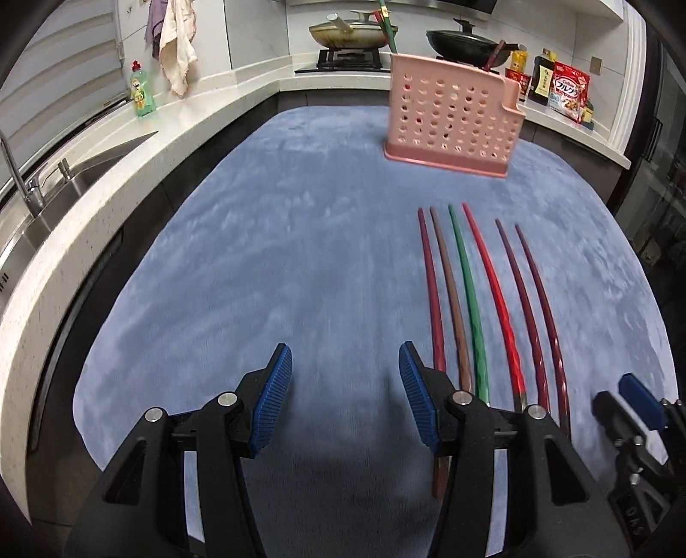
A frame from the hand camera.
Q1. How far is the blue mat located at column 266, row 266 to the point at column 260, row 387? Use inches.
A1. approx. 5.3 inches

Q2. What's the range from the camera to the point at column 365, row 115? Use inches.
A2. approx. 17.9 inches

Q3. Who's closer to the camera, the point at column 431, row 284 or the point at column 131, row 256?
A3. the point at column 431, row 284

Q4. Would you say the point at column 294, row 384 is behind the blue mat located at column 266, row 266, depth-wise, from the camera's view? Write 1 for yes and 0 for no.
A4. 0

